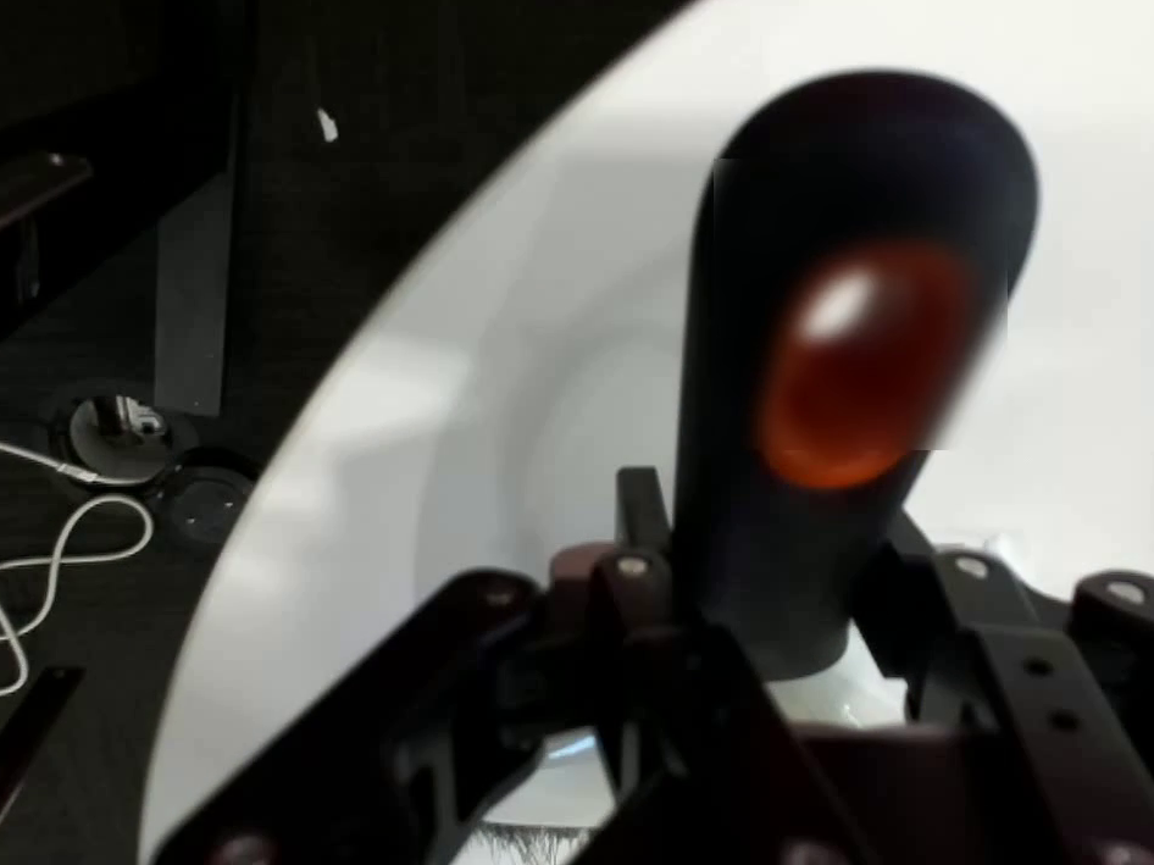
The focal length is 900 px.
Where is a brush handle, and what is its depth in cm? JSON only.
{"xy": [844, 574], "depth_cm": 13.1}
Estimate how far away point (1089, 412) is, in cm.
26.6
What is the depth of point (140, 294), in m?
0.967
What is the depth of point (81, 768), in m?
1.279
